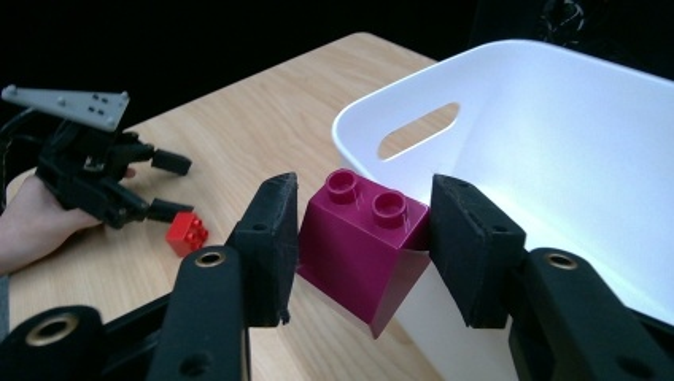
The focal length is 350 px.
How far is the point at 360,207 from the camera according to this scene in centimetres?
10.1

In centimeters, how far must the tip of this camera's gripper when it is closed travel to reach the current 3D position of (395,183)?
17.7

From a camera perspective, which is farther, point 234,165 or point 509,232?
point 234,165

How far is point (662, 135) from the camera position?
21.0cm

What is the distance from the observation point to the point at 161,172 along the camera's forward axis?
1.396 ft

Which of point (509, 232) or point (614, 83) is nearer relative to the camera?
point (509, 232)

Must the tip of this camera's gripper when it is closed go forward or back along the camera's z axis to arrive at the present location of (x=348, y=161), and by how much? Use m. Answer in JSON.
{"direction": "forward", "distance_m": 0.068}

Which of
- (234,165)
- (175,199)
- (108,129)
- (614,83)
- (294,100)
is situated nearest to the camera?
(614,83)

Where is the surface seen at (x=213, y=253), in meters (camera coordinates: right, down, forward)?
(-0.025, 0.013, 0.071)

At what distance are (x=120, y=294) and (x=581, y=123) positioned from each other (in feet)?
1.323

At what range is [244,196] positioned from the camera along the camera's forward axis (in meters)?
0.382

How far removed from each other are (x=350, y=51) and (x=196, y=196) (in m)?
0.375

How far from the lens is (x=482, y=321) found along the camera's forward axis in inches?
3.13

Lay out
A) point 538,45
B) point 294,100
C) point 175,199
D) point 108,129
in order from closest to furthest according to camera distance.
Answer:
point 538,45 < point 108,129 < point 175,199 < point 294,100

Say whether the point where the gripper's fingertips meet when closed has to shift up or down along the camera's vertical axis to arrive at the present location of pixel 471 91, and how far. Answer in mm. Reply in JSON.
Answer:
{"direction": "up", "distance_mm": 85}

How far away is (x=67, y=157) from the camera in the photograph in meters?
0.301

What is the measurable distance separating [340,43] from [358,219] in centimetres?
59.6

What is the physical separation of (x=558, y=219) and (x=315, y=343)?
8.99 inches

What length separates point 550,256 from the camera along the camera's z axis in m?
0.070

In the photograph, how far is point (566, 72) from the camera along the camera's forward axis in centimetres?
23.8

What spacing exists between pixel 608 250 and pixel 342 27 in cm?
95.9

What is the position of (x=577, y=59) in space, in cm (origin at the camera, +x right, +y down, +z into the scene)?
(16.1, -8.7, 22.9)

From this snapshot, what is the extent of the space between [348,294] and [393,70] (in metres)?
0.495

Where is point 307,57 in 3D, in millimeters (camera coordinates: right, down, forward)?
(-50, -231, 601)

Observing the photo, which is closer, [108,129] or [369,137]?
[369,137]

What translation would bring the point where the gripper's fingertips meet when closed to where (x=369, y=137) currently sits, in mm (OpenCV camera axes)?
(14, -43, 125)

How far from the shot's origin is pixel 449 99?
264 millimetres
